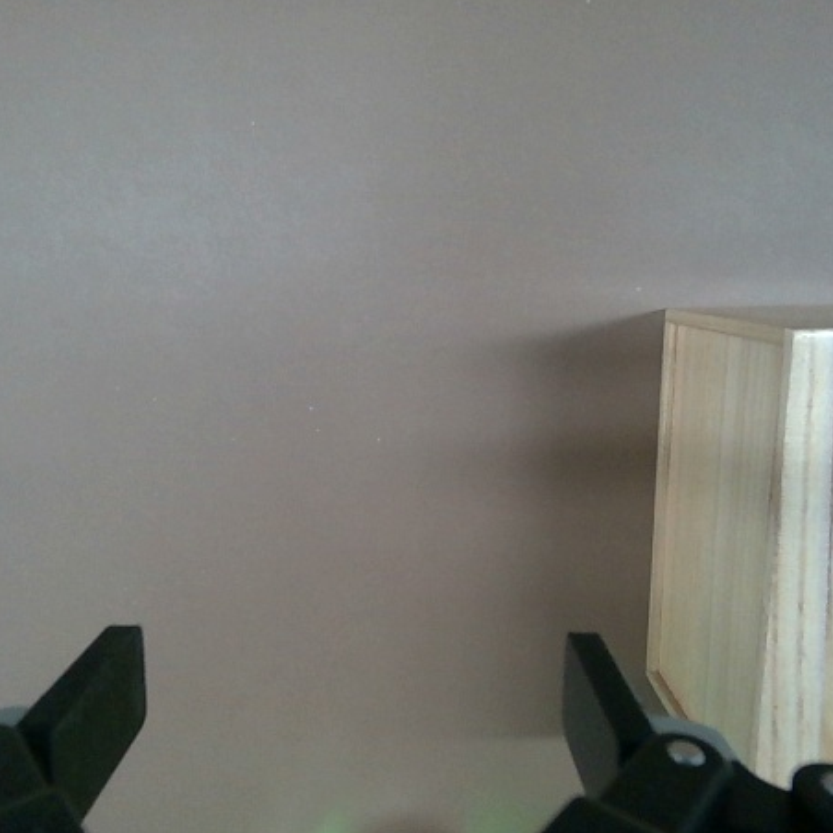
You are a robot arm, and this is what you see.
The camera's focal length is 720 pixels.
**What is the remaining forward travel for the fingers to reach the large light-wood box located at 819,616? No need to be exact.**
approximately 27 centimeters

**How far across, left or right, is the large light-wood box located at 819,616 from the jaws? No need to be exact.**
right 27 centimeters

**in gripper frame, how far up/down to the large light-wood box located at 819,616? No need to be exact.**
down 9 centimeters

